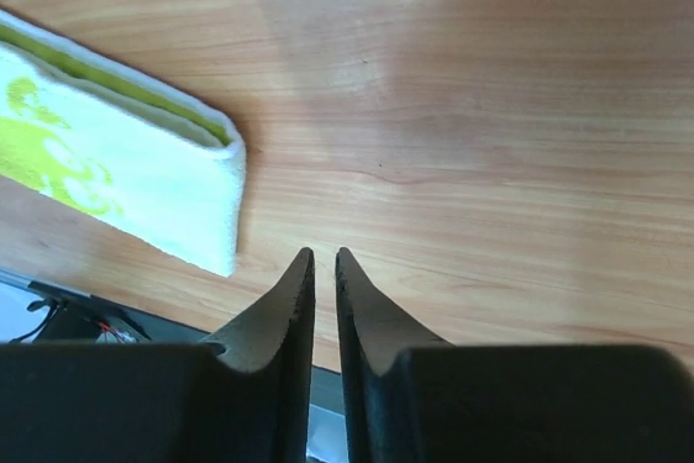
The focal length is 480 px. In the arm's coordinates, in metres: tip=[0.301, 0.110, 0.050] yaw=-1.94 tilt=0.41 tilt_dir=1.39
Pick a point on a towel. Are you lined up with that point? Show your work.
Towel: at (40, 109)
Where the gripper would land: (368, 170)
Offset right in the image ≈ -0.136 m
Offset up in the image ≈ -0.004 m
Image right, in the arm's axes = (cos(yaw), sin(yaw)) = (cos(-1.94), sin(-1.94)) = (-0.361, -0.933)
Image up, in the arm's axes = (-sin(yaw), cos(yaw)) = (0.933, -0.361)
Move = offset right · image right + offset up · image up = -0.136 · (-0.361, -0.933) + (-0.004) · (0.933, -0.361) = (0.045, 0.128) m
New position = tip + move = (0.301, 0.110) + (0.045, 0.128) = (0.346, 0.238) m
Distance to move = √(0.045² + 0.128²) = 0.136 m
Lined up (within 0.02 m)? 0.136 ≥ 0.02, so no
